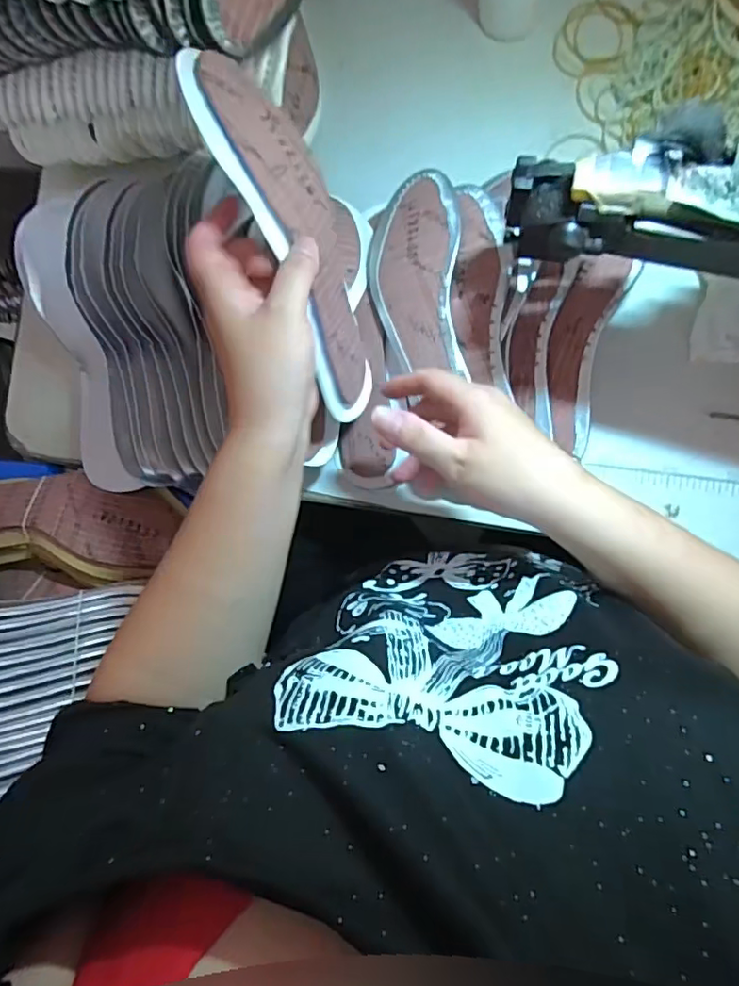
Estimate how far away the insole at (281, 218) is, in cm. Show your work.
Edge pixels: (194, 49), (363, 411)
True size ≈ 26.7 cm
Size in pixels = sqrt((363 - 194)^2 + (411 - 49)^2) = 400 px
Focal length ≈ 560 px
Distance from the camera = focal length * true size / size in pixels = 560 * 26.7 / 400 = 37.4 cm
